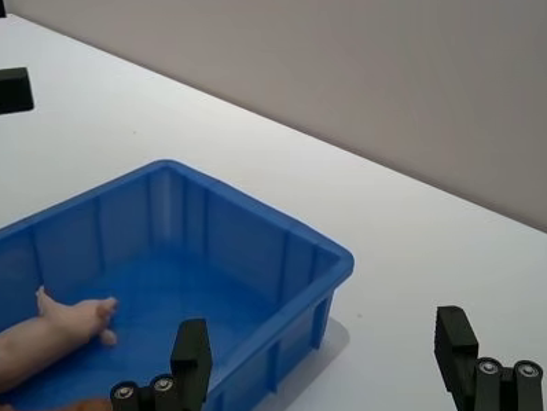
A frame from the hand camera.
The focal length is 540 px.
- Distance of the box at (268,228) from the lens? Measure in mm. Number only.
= 376
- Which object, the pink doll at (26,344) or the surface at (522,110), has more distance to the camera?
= surface at (522,110)
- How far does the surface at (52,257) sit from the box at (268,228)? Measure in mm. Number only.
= 144
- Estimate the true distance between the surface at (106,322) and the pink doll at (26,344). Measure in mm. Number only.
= 50
